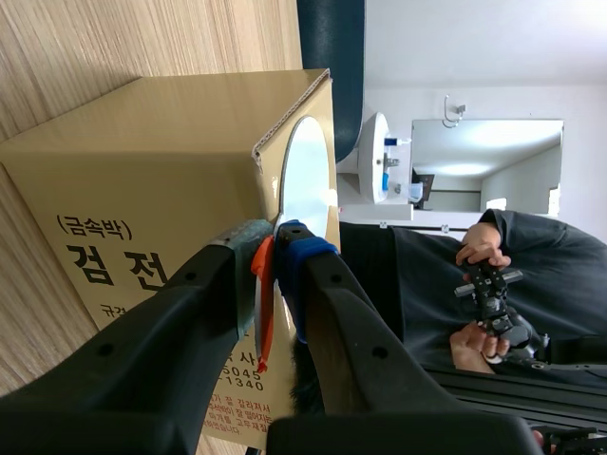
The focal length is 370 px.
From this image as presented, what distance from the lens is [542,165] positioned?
8.042 feet

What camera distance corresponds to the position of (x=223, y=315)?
0.094 metres

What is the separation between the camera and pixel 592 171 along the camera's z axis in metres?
2.237

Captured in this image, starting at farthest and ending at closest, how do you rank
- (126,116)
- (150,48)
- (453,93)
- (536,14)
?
(453,93) > (536,14) > (150,48) > (126,116)

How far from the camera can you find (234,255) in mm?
97

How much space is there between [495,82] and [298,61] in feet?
7.636

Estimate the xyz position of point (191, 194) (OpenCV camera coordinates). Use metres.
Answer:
(-0.035, -0.010, 0.116)

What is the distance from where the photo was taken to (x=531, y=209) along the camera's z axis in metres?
2.535

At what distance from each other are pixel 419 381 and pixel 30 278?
163 mm

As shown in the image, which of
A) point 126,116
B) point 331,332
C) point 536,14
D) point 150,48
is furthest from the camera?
point 536,14

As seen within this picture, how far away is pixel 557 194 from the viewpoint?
2307 mm

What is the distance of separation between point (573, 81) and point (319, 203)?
277.1 cm

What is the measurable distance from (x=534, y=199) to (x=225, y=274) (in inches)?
115.02

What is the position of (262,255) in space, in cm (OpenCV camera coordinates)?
(-1.1, 0.7, 10.0)

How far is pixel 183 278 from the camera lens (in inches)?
3.42

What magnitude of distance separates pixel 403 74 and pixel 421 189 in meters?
0.767

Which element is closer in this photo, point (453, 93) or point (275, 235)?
point (275, 235)

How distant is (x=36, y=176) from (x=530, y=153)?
9.853ft

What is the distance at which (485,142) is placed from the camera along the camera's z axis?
2.558m

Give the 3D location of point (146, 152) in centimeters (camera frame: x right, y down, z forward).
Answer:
(-4.7, -2.3, 11.3)

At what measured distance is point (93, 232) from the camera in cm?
13.9

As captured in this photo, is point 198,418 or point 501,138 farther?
point 501,138

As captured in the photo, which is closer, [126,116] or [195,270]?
[195,270]
